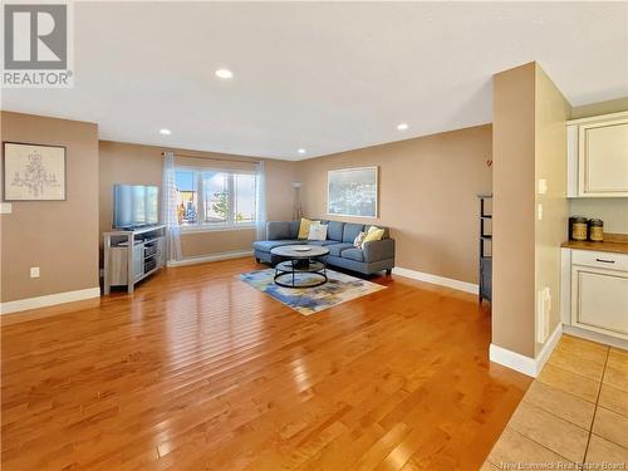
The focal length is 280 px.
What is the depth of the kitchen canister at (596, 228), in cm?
283.2
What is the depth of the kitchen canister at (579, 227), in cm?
293.9
